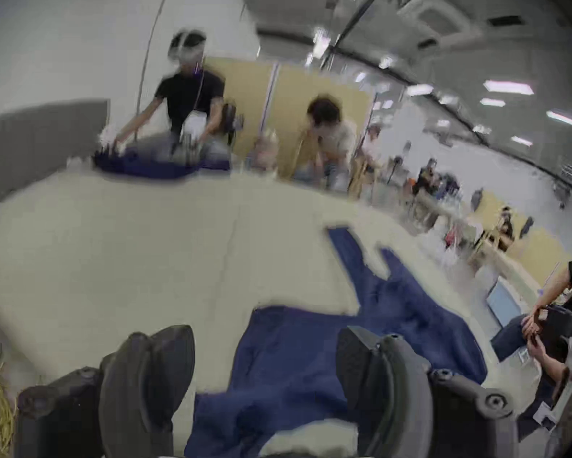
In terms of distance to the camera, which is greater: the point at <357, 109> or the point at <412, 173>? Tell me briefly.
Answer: The point at <412, 173> sits farther back.
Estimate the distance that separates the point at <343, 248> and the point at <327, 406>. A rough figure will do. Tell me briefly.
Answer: Approximately 0.5 m.
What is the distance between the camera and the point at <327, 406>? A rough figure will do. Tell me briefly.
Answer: Close to 0.2 m.
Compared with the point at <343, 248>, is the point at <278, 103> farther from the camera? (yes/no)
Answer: Yes
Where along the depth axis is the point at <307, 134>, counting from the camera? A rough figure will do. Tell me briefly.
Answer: It's 1.6 m away.
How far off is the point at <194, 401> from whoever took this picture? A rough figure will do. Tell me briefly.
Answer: That's 0.2 m.
